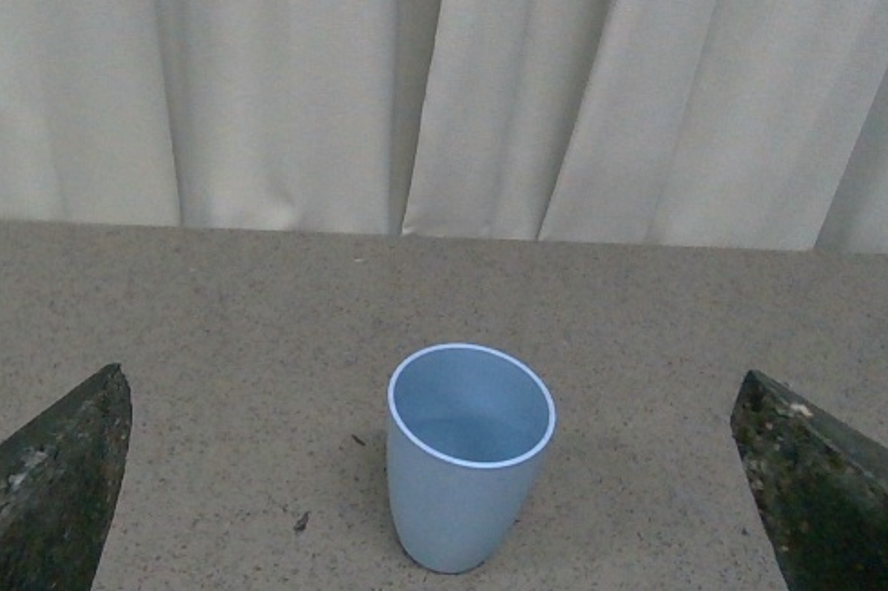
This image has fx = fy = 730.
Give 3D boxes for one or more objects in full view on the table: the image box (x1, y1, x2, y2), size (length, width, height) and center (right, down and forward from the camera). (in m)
- light blue cup: [388, 343, 556, 573], [0.077, 0.077, 0.105], [0.006, 0.092, 0.381] m

